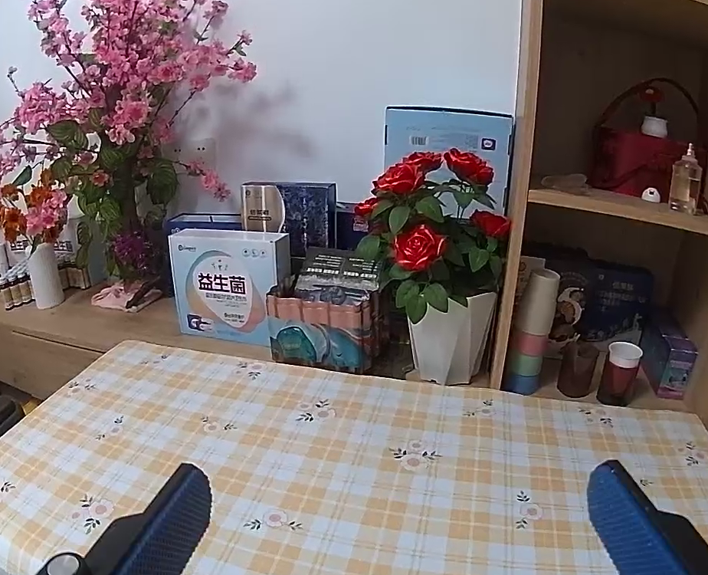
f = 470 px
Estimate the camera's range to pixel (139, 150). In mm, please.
Approximately 1123 mm.

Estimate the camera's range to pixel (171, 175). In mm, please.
Approximately 1182 mm.

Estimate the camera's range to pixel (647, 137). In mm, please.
Approximately 751 mm.

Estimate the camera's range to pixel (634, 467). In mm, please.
Approximately 580 mm.

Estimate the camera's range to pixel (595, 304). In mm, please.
Approximately 951 mm.

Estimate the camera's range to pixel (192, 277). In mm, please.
Approximately 1015 mm.

